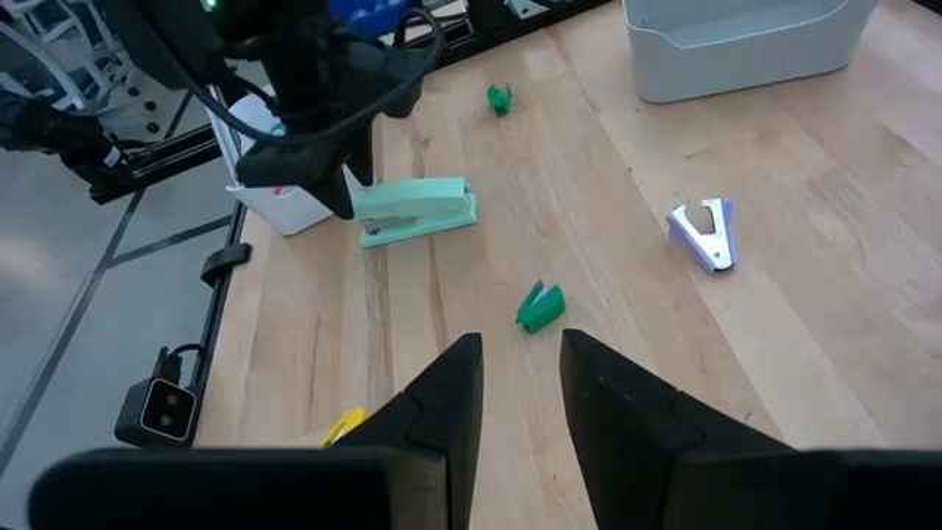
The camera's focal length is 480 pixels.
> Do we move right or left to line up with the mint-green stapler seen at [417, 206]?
That's left.
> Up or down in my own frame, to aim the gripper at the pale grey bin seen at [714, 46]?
It's up.
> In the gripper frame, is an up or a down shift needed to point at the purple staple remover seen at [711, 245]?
Move down.
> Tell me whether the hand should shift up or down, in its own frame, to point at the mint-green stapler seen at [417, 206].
Go down.
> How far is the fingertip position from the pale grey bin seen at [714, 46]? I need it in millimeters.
It measures 410 mm.
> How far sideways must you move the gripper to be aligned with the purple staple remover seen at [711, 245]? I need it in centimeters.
It's 15.8 cm to the right.
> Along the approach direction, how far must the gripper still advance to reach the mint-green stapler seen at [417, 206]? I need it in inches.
12.6 in along the approach axis.
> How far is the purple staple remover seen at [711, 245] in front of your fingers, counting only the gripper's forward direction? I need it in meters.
0.225 m.
